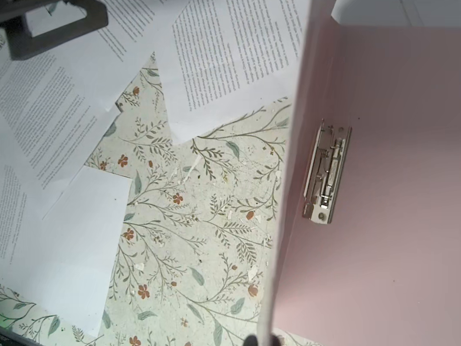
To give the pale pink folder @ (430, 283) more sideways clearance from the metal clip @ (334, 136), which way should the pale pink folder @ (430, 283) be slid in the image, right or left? Right
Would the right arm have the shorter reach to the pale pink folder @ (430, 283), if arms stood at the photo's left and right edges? Yes
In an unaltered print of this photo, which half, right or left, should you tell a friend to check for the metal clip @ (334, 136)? Right
